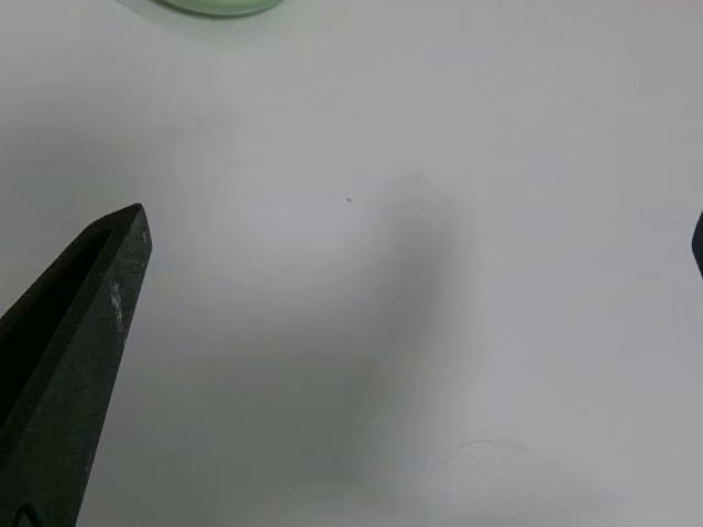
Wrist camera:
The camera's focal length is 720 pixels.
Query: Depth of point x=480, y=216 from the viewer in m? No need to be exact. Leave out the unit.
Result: 0.23
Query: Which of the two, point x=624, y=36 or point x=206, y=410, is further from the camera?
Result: point x=624, y=36
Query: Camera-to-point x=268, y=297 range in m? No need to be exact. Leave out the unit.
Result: 0.20
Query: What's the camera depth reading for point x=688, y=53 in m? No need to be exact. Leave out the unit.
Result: 0.28
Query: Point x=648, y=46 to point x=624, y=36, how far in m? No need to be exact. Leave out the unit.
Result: 0.01
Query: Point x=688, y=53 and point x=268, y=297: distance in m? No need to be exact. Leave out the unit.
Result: 0.20
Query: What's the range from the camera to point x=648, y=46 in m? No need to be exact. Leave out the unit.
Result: 0.27
